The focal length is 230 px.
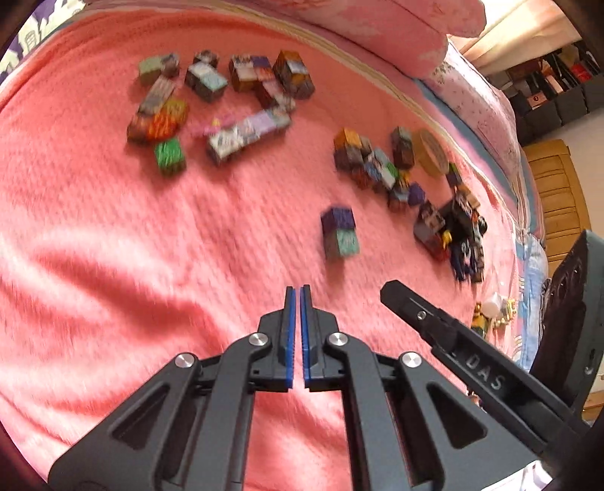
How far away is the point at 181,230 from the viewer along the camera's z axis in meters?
0.152

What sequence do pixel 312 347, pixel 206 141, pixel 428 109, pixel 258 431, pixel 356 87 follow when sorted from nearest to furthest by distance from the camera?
pixel 312 347, pixel 258 431, pixel 206 141, pixel 356 87, pixel 428 109

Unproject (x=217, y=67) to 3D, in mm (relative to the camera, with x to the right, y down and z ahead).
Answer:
(-88, -188, 191)

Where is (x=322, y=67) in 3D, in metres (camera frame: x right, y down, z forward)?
(0.035, -0.243, 0.259)

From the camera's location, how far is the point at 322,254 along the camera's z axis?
20.3 cm

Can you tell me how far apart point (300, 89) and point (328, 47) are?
16.1 cm

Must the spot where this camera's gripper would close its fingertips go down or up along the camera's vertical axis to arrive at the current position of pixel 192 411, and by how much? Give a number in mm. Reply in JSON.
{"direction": "down", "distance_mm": 17}

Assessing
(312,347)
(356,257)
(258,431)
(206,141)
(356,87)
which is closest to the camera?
(312,347)

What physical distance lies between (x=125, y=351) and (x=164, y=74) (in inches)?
9.28

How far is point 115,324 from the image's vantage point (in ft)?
0.368

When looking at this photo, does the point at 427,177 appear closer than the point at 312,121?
No

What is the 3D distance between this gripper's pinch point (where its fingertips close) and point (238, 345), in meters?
0.061

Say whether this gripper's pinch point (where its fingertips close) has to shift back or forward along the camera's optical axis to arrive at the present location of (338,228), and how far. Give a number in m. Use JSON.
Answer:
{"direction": "forward", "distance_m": 0.062}

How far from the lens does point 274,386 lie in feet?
0.214

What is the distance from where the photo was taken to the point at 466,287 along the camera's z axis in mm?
304

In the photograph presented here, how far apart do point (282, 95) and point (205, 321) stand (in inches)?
8.50

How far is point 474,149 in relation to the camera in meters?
0.484

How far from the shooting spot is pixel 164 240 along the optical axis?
0.145m

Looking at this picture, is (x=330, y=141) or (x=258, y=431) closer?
(x=258, y=431)

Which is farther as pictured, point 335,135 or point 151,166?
point 335,135

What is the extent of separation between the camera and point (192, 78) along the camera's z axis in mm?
167

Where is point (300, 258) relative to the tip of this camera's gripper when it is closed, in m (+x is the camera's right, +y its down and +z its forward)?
(0.002, -0.020, 0.062)

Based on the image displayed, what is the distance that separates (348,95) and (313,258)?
0.230m

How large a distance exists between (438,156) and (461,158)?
4.92 inches

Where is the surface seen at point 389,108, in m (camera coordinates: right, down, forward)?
(0.143, -0.207, 0.301)

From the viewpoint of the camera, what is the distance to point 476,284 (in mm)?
324

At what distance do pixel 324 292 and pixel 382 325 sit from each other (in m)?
0.077
